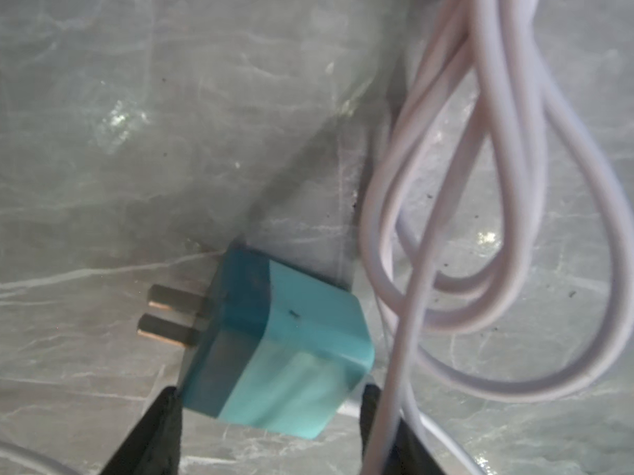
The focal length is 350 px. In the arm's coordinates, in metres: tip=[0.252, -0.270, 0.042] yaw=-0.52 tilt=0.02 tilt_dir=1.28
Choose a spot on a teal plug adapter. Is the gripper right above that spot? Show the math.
Teal plug adapter: pixel (276, 342)
Going straight down, the gripper lands at: (274, 403)
Offset right in the image ≈ 0.001 m
Offset up in the image ≈ 0.020 m
Image right, in the arm's axes = (cos(yaw), sin(yaw)) = (cos(-0.52), sin(-0.52)) = (0.868, -0.497)
Image up, in the arm's axes = (-sin(yaw), cos(yaw)) = (0.497, 0.868)
Move = offset right × image right + offset up × image up = 0.001 × (0.868, -0.497) + 0.020 × (0.497, 0.868) = (0.011, 0.017) m
Target = tip + move = (0.252, -0.270) + (0.011, 0.017) = (0.263, -0.253) m
Length of the move = √(0.011² + 0.017²) = 0.02025 m
Lined up (within 0.02 m)? 0.02025 ≥ 0.02, so no
